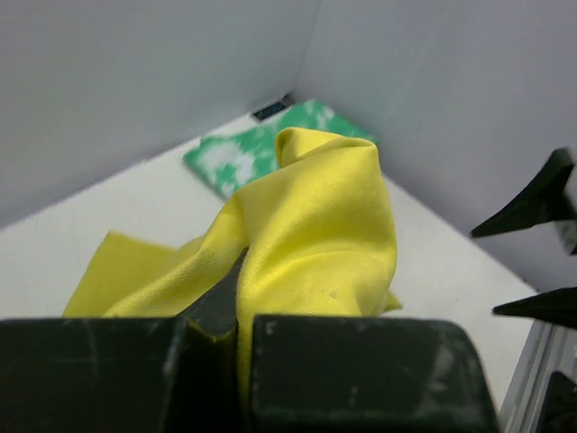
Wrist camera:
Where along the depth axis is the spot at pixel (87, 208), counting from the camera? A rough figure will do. 55 centimeters
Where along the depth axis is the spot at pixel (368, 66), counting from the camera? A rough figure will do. 75 centimeters
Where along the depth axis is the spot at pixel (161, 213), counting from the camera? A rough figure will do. 57 centimeters
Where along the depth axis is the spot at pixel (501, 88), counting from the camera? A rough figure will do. 61 centimeters
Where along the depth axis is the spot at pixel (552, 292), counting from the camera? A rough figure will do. 30 centimeters
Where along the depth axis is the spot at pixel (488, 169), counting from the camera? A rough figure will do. 69 centimeters
